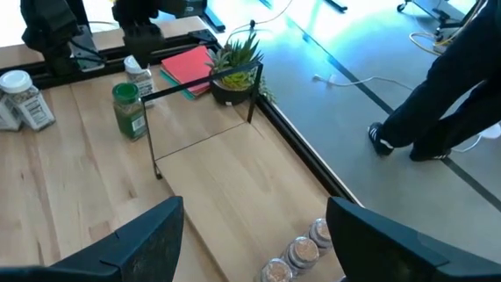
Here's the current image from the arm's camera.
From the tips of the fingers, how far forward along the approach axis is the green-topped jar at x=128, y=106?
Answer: About 0.389 metres, forward only.
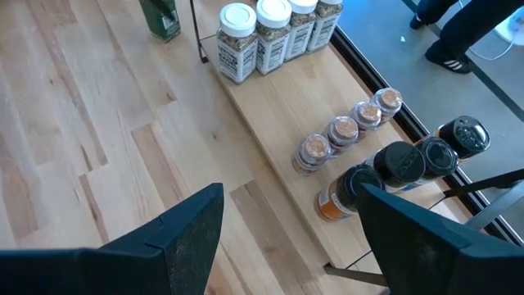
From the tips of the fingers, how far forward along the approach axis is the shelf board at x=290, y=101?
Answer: About 0.314 metres, forward only.
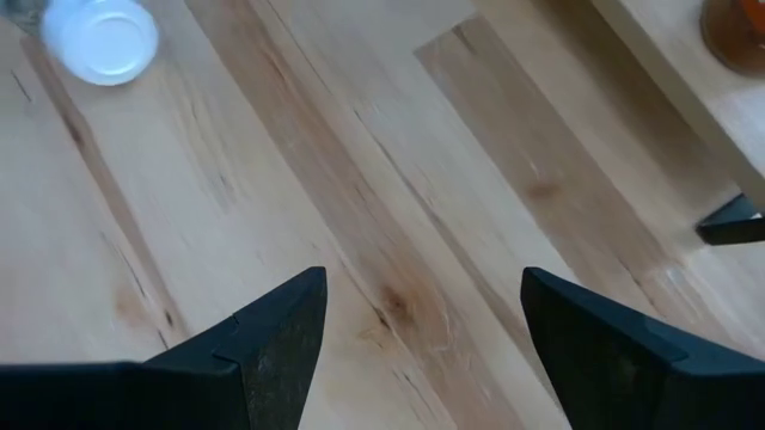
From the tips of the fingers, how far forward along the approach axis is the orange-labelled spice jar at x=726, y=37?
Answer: About 0.067 metres, forward only.
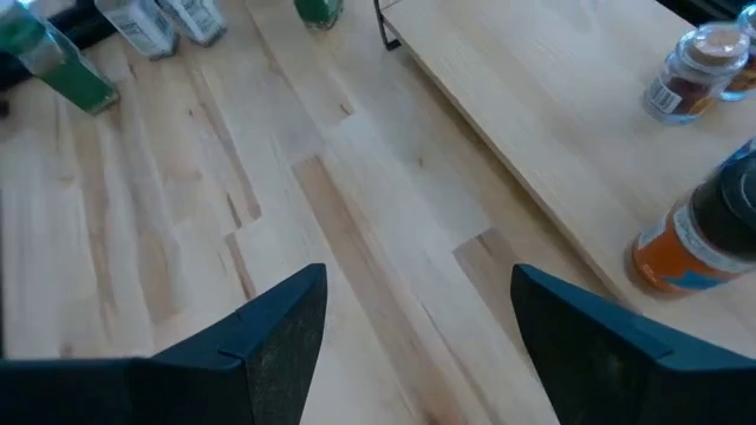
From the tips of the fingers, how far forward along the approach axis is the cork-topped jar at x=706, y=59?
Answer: About 0.161 metres, forward only.
